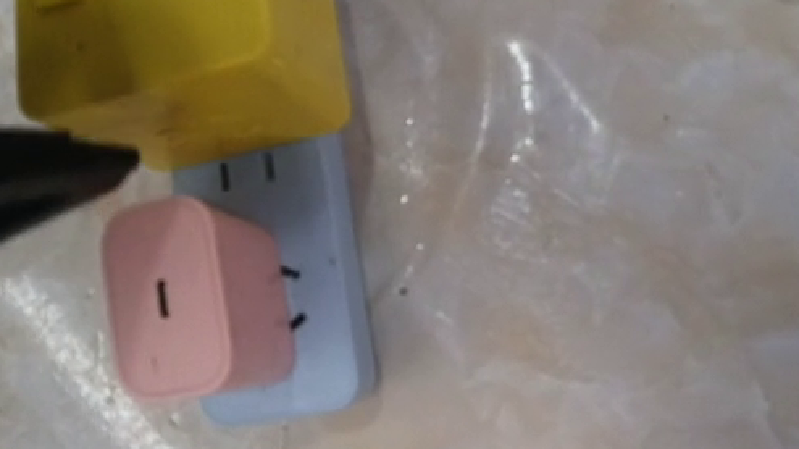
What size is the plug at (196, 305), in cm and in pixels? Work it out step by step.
Real size: about 4.1 cm
Endpoints: (180, 198), (210, 392)
Size in pixels = sqrt((210 - 180)^2 + (392 - 198)^2) = 196 px
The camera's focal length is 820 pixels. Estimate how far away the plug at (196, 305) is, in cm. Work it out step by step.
Depth = focal length * real size / size in pixels = 820 * 4.1 / 196 = 17.2 cm
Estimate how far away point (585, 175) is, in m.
0.23
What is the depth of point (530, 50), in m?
0.24
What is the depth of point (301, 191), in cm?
20.9
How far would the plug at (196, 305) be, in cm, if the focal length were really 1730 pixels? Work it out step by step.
Depth = focal length * real size / size in pixels = 1730 * 4.1 / 196 = 36.2 cm
